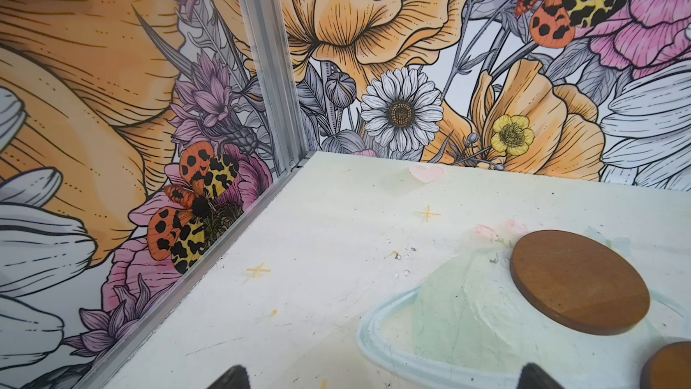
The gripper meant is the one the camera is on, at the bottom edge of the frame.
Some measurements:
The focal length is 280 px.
Determine if the end effector, advanced 8 cm along its pointing direction, would still be short of the brown discs.
=> Yes.
Tell me whether the brown discs is left or right of the end effector.
=> right
